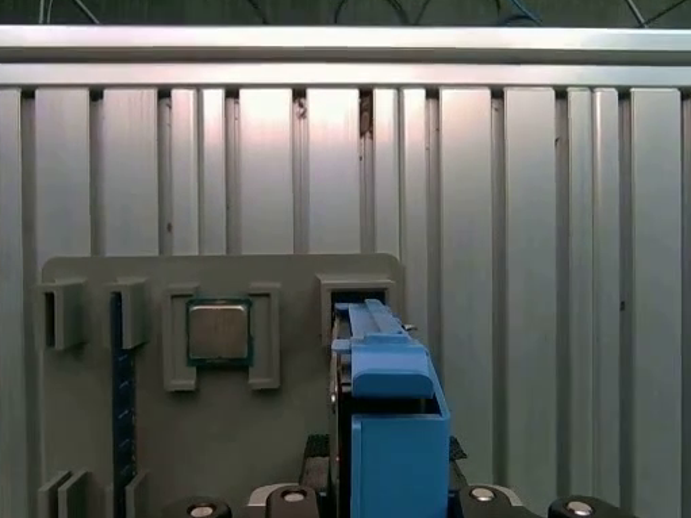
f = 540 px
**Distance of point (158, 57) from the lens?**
12.7in

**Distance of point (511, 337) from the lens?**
12.9in

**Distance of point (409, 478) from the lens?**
4.5in

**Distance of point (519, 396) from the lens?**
12.9in

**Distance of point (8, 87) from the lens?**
12.3in

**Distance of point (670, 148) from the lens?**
13.0in

